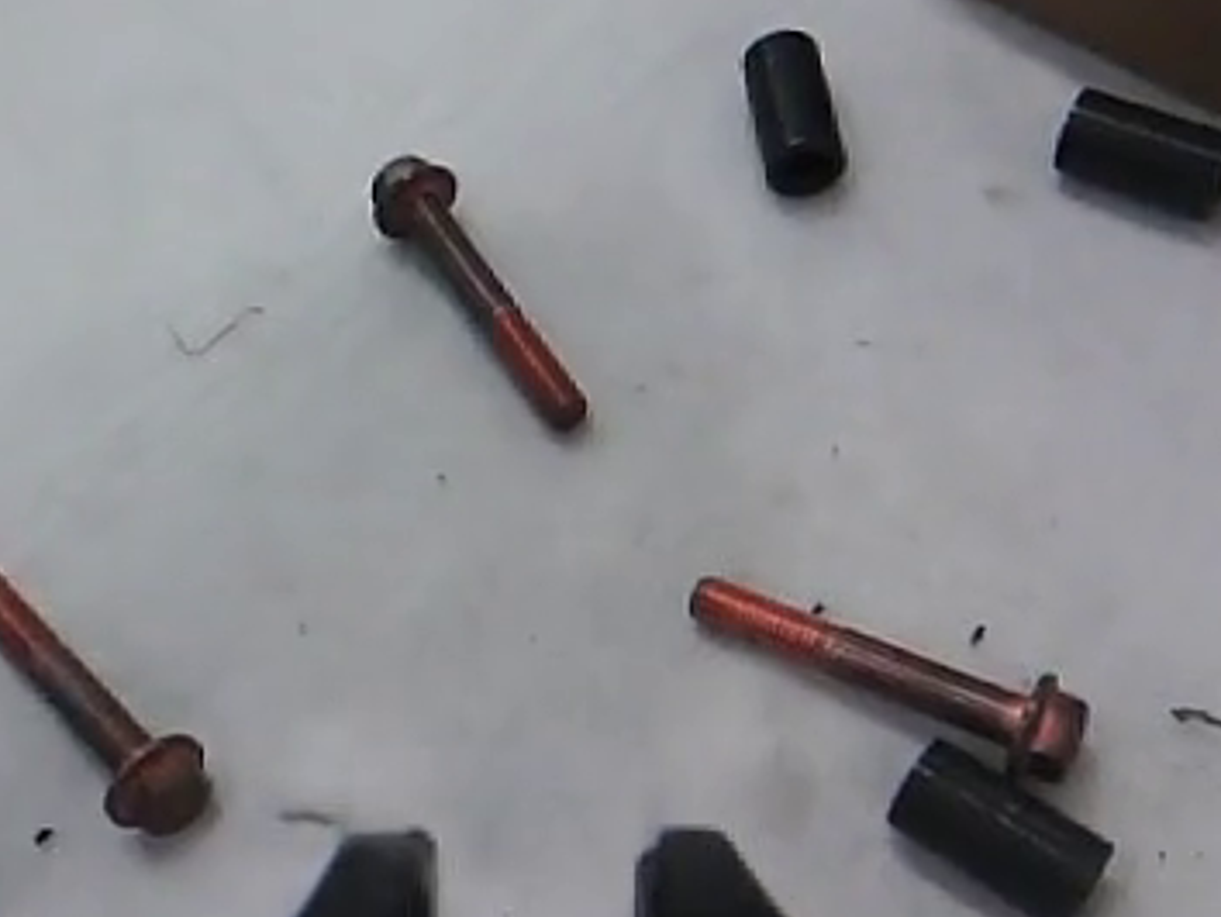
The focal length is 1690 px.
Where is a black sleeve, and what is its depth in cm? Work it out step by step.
Location: (998, 835)
Edge pixels: (972, 877), (1026, 793)
Size in the image = sqrt((1026 - 972)^2 + (877 - 793)^2) = 100 px
True size ≈ 1.7 cm
Depth = focal length * true size / size in the image = 1690 * 1.7 / 100 = 28.7 cm
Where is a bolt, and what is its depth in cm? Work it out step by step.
Location: (891, 673)
Edge pixels: (705, 629), (1082, 741)
Size in the image = sqrt((1082 - 705)^2 + (741 - 629)^2) = 393 px
True size ≈ 7.1 cm
Depth = focal length * true size / size in the image = 1690 * 7.1 / 393 = 30.5 cm
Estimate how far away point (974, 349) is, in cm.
34.9
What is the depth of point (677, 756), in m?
0.314
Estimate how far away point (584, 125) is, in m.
0.391
